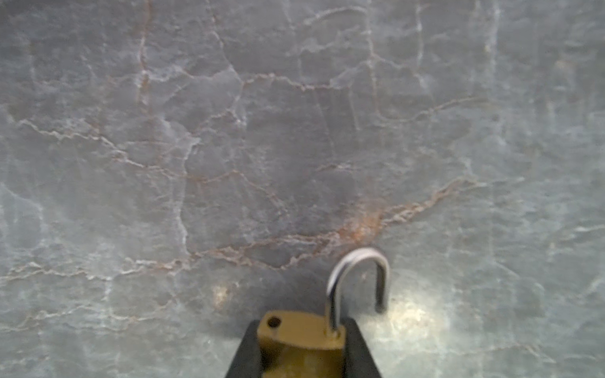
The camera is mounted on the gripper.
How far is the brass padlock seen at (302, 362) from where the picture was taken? About 7.4 centimetres from the camera.
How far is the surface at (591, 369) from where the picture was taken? About 9.8 centimetres from the camera.
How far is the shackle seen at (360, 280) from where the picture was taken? About 9.5 centimetres from the camera.
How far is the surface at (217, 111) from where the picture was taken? About 8.7 centimetres from the camera.
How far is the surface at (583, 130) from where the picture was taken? About 8.3 centimetres from the camera.
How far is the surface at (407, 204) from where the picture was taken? About 9.0 centimetres from the camera.
